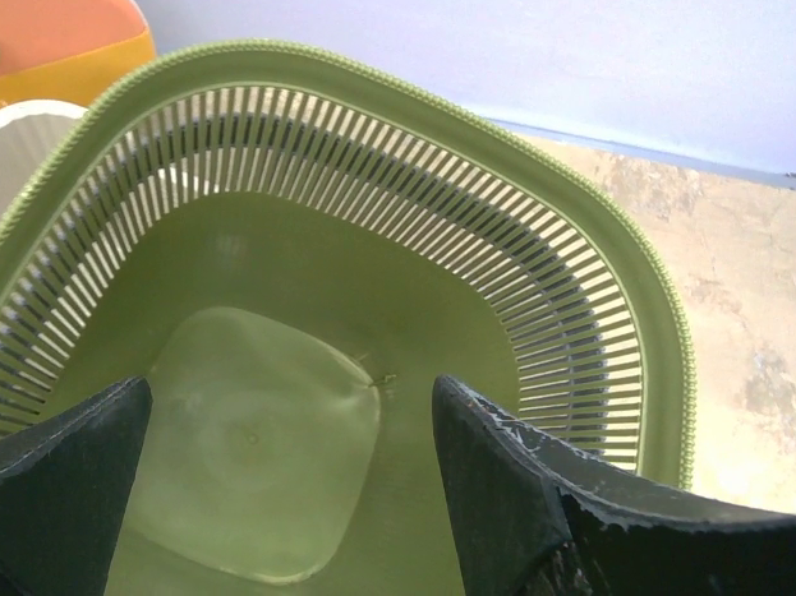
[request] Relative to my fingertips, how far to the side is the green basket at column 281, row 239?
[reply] Estimate: 1.7cm left.
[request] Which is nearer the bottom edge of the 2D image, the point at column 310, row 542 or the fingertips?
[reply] The point at column 310, row 542 is closer to the bottom edge than the fingertips.
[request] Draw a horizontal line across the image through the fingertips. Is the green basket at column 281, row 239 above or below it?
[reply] The green basket at column 281, row 239 appears above the fingertips in the image.
